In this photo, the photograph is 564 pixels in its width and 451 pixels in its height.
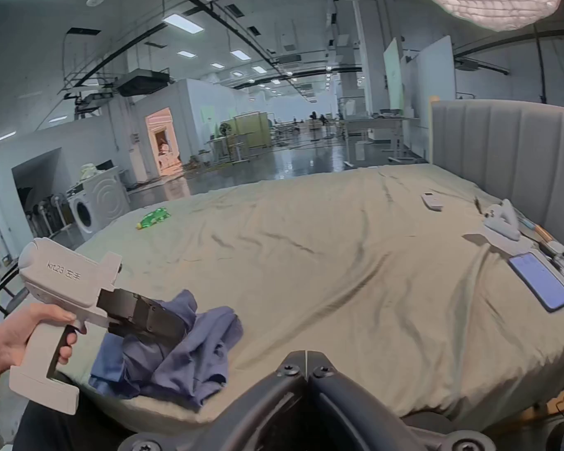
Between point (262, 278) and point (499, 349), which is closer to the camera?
point (499, 349)

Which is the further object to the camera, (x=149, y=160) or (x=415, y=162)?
(x=149, y=160)

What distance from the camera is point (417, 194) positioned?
0.718 m

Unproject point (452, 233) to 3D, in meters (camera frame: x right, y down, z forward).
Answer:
(0.411, 0.008, 0.468)

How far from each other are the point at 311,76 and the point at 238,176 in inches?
178.87

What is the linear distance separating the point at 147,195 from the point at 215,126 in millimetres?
3250

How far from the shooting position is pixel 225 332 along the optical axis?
317 mm

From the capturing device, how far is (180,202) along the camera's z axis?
1.251 m

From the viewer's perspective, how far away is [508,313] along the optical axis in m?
0.230

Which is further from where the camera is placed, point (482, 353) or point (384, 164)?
point (384, 164)

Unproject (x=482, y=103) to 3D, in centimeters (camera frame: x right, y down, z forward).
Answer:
(70.3, -48.1, 56.6)

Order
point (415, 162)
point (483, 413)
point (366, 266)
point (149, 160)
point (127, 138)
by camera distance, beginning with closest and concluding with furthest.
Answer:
point (483, 413)
point (366, 266)
point (415, 162)
point (127, 138)
point (149, 160)

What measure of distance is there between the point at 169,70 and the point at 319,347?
8.709 m

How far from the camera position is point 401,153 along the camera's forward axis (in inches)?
138.10

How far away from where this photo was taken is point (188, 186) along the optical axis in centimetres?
467.1

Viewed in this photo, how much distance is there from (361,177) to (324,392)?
103.7cm

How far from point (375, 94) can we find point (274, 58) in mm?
3674

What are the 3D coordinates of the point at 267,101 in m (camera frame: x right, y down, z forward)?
(-0.536, -4.010, 6.929)

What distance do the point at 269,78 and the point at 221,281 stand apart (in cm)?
783.6

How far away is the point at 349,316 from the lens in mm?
327

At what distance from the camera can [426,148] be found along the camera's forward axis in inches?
120.62

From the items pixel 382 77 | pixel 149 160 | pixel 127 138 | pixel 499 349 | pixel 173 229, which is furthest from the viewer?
pixel 149 160

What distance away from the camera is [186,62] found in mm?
6087
